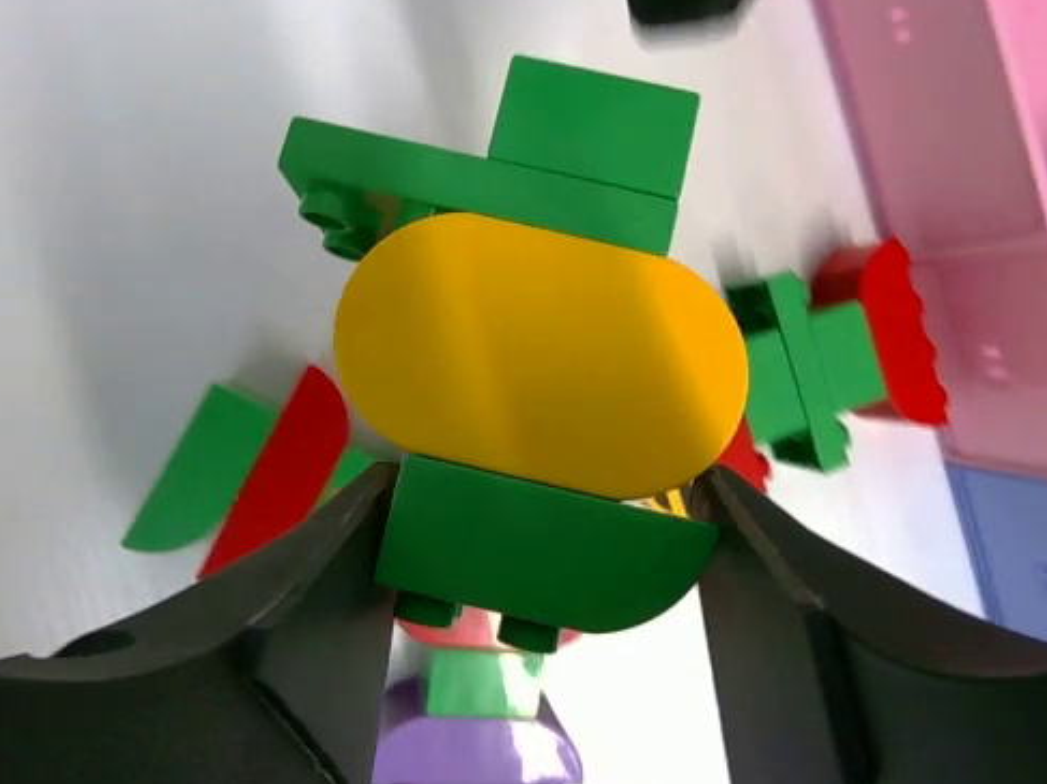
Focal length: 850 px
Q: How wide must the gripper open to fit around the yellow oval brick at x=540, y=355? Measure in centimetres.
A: Maybe 3.6cm.
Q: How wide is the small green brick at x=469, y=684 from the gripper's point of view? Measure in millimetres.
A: It measures about 18mm.
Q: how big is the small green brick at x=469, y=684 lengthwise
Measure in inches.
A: Roughly 1.3in at its longest.
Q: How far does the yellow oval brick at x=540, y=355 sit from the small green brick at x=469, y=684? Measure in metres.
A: That's roughly 0.143m.
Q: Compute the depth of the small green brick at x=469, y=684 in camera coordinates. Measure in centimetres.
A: 23.4cm, roughly.
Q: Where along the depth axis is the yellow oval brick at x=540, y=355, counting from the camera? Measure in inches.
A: 4.9in from the camera.
